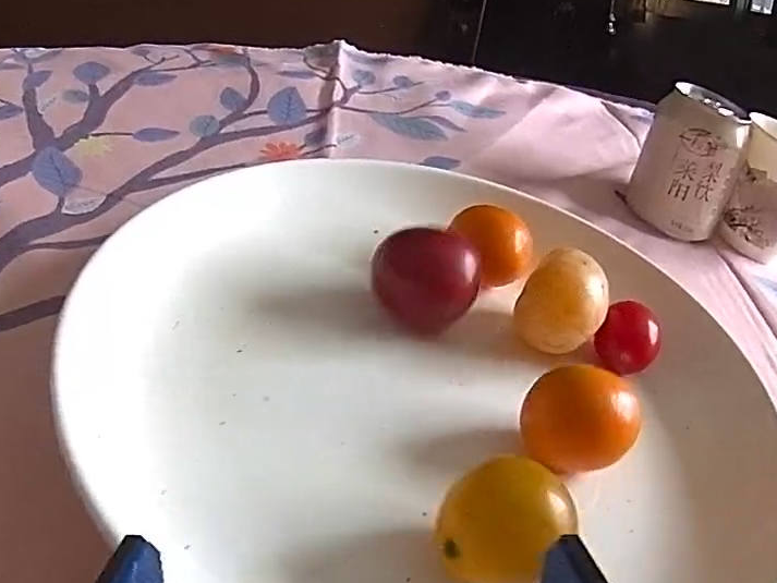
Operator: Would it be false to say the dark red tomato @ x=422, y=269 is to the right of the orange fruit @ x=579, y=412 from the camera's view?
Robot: yes
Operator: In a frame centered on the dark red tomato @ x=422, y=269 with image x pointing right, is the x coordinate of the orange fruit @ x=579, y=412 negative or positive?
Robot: positive
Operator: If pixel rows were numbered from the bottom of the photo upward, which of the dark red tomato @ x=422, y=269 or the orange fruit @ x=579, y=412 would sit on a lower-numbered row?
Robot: the orange fruit
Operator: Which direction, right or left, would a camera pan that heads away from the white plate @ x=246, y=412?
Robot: right
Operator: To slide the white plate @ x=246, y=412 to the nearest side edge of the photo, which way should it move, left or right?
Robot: left
